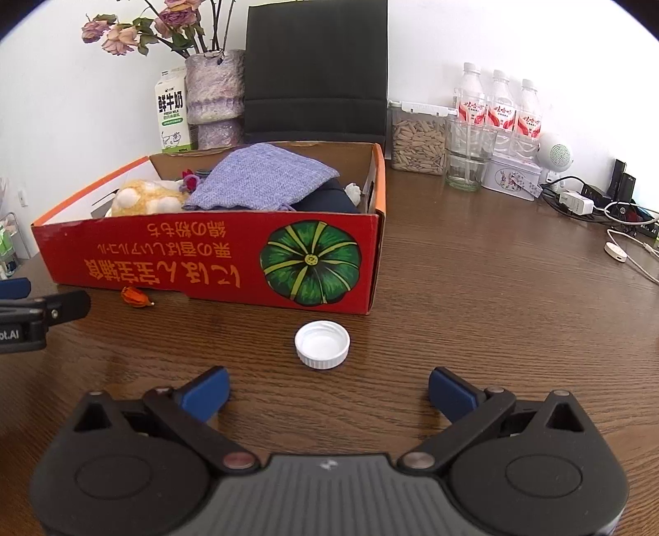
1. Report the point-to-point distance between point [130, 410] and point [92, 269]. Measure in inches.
8 inches.
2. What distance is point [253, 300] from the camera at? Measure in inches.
8 inches.
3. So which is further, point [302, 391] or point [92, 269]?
Point [92, 269].
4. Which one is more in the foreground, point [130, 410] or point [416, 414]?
Point [130, 410].
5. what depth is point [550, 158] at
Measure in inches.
17 inches.
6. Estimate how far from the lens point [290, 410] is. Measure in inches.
6 inches.
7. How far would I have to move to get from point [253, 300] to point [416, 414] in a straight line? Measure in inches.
5 inches.
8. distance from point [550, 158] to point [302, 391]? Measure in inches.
25 inches.
